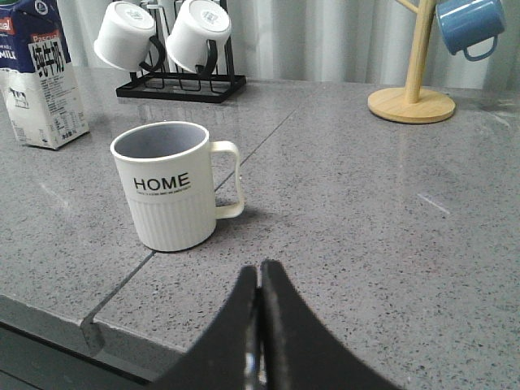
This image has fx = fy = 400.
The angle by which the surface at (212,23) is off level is 45°.
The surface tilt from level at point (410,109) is 3°.
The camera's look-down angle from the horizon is 32°.
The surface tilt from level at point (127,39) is 68°.
